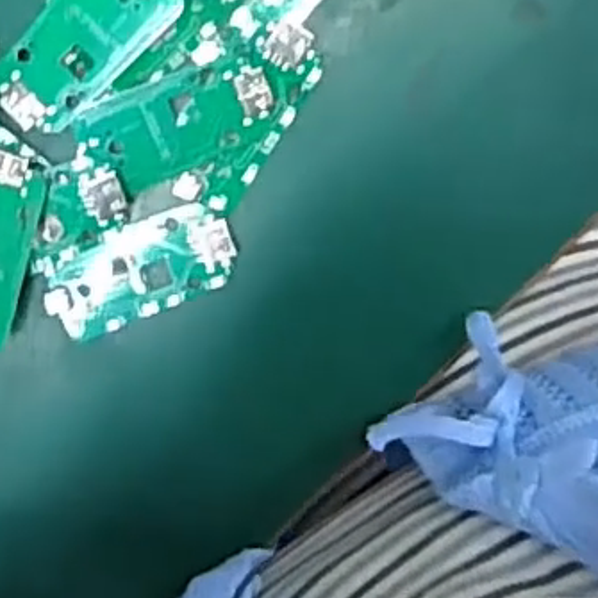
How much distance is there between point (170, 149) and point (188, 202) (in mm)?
18

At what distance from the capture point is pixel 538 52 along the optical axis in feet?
1.051

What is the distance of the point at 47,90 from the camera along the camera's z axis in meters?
0.306

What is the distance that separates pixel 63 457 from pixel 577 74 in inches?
8.18

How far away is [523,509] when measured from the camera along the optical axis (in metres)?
0.253

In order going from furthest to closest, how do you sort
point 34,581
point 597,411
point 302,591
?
point 34,581
point 302,591
point 597,411

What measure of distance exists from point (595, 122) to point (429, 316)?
0.081 meters

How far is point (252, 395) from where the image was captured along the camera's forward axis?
34.4cm

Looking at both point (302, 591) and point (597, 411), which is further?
point (302, 591)

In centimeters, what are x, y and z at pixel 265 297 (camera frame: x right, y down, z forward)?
(-1.2, -0.1, 33.6)

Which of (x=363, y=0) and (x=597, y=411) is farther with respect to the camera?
(x=363, y=0)

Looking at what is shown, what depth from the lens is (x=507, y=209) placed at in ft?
1.100

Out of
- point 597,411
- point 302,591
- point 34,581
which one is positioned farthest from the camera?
point 34,581

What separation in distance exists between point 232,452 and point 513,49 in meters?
0.160

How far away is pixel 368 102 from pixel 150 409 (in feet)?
0.408

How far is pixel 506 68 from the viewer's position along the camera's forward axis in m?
0.321

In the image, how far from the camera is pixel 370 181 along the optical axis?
13.00 inches

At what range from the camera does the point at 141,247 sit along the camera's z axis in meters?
0.324

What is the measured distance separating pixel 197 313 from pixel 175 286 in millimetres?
12

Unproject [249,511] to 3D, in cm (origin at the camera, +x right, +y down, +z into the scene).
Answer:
(-1.8, 7.2, 34.9)

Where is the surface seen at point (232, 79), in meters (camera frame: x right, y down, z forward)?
(-0.021, -0.069, 0.313)

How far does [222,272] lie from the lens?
0.330 meters

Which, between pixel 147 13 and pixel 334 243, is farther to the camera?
pixel 334 243
